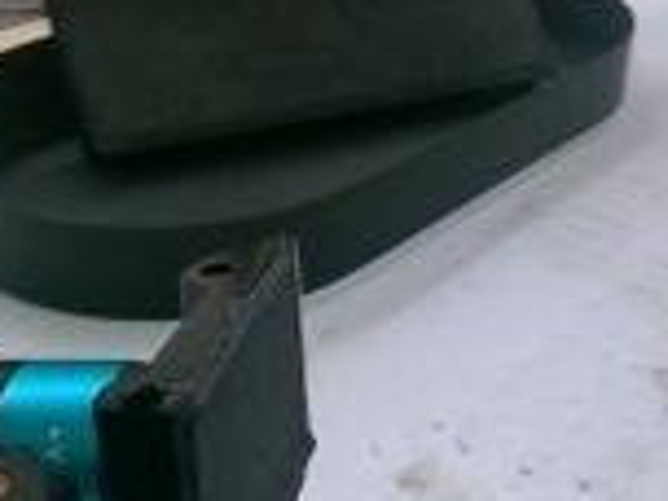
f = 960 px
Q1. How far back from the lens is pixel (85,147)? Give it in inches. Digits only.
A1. 13.4

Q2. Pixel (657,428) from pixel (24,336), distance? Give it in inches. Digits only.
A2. 6.6

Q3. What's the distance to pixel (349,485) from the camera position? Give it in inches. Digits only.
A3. 8.6

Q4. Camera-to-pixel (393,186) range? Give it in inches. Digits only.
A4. 11.4

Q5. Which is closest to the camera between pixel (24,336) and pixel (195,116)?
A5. pixel (24,336)

